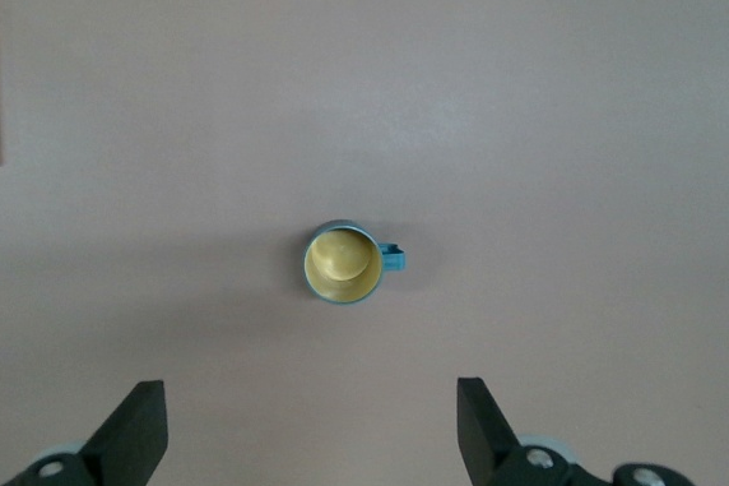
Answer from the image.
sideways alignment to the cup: Right by 1.6 cm.
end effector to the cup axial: 42.2 cm.
